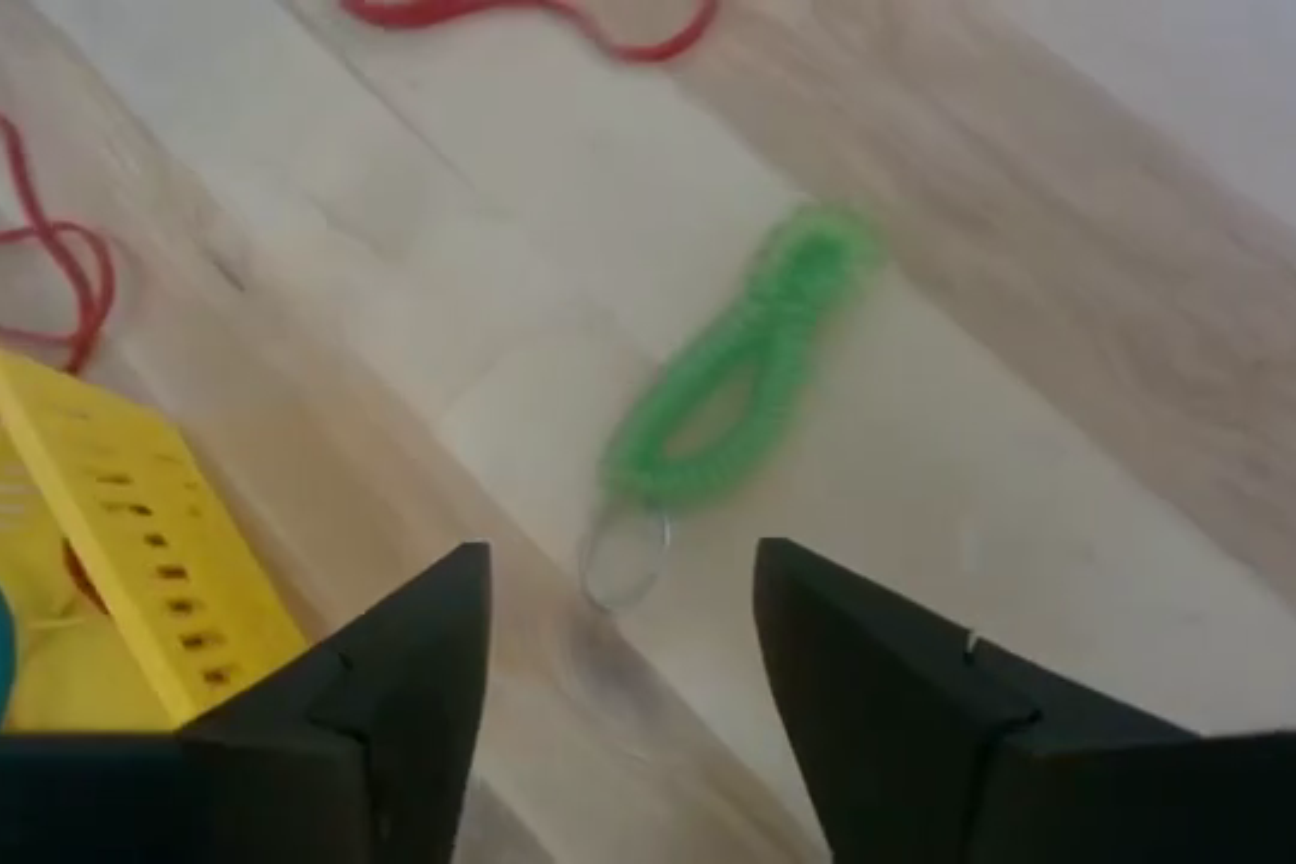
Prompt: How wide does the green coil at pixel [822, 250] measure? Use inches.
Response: 0.9 in

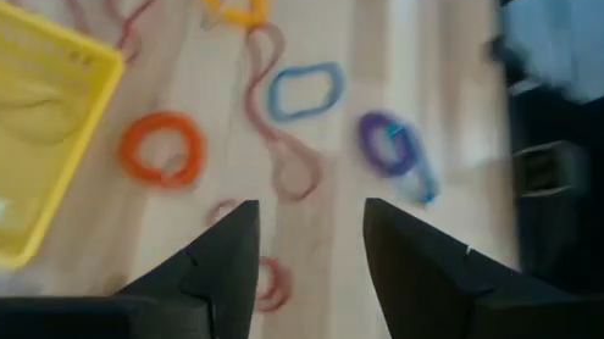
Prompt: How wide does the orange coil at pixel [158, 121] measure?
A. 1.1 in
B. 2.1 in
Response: B

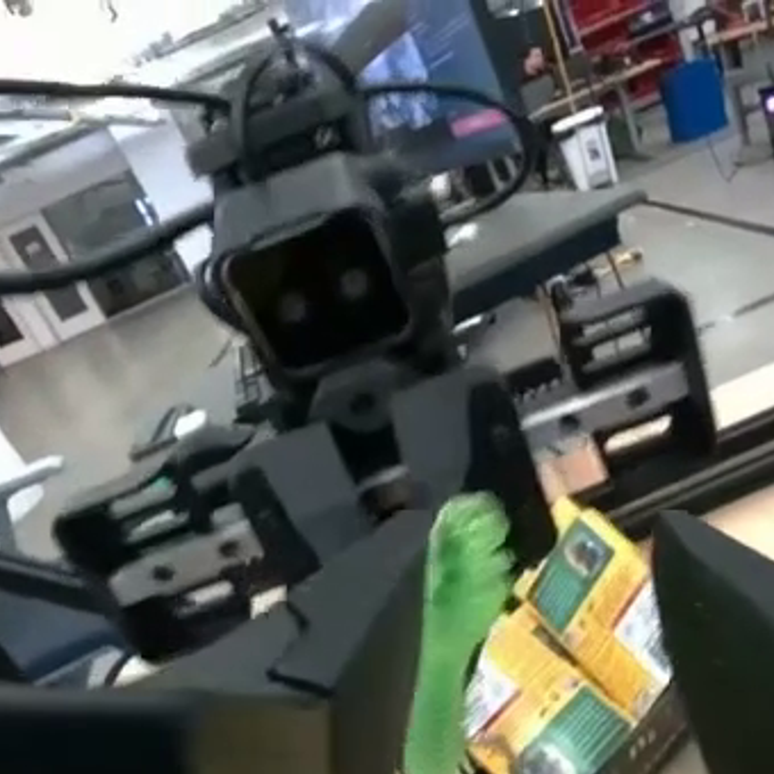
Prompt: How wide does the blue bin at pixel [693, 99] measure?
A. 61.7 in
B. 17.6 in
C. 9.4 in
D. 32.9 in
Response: B

